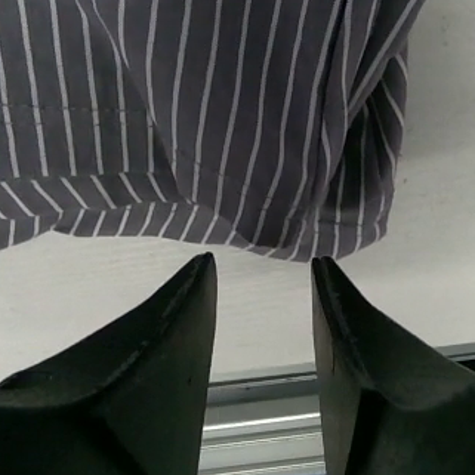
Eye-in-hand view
Within 3 cm, is the end effector aimed at the striped cloth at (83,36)? Return JSON.
Answer: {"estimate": false}
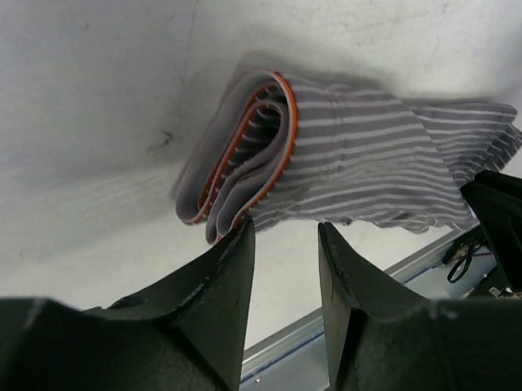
Within 1 cm, is the end effector aimed at the grey striped underwear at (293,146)? Return JSON.
Answer: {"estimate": false}
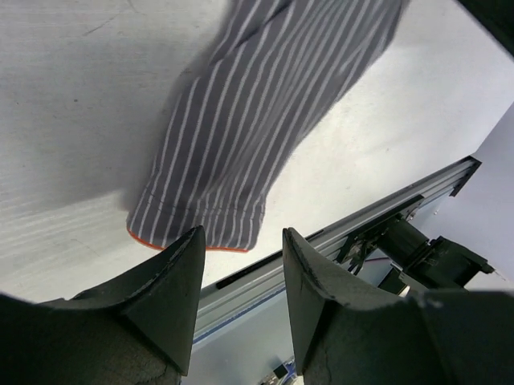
Within 3.6 cm, is the end effector aimed at the striped cloth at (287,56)? Return JSON.
Answer: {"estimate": false}
